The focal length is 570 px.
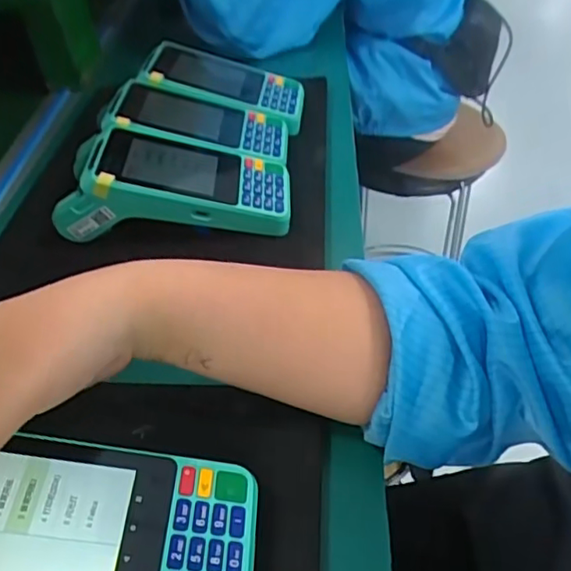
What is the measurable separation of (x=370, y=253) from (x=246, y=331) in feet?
5.112

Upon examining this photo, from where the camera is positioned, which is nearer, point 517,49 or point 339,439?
point 339,439

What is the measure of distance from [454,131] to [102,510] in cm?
102.2

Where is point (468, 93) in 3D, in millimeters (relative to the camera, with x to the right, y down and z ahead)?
(332, -348, 1038)

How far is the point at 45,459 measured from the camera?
25.9 centimetres

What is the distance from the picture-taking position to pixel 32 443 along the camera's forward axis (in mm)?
261

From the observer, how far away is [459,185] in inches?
43.69

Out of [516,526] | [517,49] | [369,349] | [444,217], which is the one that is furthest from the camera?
[444,217]

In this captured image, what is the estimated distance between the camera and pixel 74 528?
243mm

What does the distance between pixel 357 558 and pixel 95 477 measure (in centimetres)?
12.9

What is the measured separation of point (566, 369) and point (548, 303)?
3.4 centimetres

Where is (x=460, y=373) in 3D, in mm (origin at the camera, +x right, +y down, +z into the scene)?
(88, 44, 287)

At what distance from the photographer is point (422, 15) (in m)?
1.009

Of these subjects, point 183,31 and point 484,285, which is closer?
point 484,285

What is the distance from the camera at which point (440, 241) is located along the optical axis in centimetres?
170.5

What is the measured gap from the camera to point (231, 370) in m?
0.285

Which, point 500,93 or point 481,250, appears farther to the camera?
point 500,93

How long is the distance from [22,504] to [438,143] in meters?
1.025

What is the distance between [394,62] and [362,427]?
839 mm

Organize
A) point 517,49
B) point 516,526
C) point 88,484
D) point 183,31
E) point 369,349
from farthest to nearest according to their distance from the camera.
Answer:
1. point 517,49
2. point 183,31
3. point 516,526
4. point 369,349
5. point 88,484

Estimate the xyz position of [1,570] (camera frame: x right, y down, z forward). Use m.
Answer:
(-0.112, 0.112, 0.225)

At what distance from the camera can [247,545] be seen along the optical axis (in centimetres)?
25.6

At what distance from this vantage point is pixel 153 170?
16.75 inches
